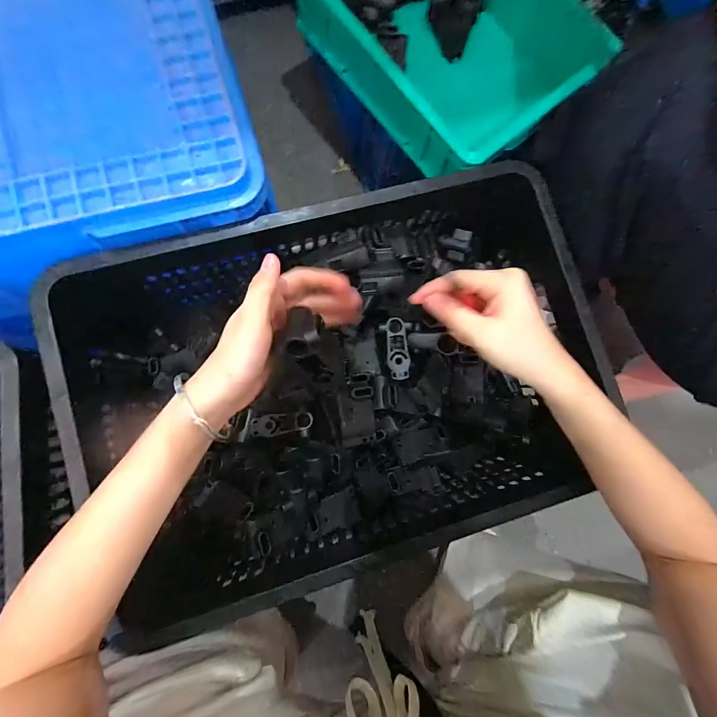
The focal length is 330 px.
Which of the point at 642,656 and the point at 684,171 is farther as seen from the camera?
the point at 684,171

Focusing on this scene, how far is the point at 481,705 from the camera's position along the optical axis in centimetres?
33.6

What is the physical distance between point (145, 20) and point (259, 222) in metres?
0.200

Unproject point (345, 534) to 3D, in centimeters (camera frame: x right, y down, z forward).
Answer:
(-1.5, 19.8, 37.7)

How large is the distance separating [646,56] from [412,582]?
756mm

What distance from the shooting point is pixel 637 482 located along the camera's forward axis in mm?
259

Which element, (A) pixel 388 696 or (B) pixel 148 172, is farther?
(A) pixel 388 696

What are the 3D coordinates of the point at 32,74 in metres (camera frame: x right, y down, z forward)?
(-0.293, -0.255, 0.300)

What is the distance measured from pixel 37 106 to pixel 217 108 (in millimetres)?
156

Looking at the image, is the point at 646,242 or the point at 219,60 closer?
the point at 219,60

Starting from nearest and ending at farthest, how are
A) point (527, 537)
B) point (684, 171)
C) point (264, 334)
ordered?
point (264, 334) → point (684, 171) → point (527, 537)

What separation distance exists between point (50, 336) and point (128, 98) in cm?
23.0

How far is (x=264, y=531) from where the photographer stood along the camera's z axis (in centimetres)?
38.1

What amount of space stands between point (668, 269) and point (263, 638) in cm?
69.7

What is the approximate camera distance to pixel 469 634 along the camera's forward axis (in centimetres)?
43.9

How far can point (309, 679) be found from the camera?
21.80 inches

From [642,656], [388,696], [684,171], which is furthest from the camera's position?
[388,696]

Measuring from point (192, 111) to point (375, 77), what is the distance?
22.8cm

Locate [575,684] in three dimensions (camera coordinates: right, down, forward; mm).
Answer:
(185, 278, 285)

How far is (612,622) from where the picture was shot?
28.6 centimetres

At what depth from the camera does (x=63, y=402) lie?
0.305 meters

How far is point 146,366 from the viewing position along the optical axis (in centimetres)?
44.7

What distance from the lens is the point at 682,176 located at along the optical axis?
34.3 centimetres
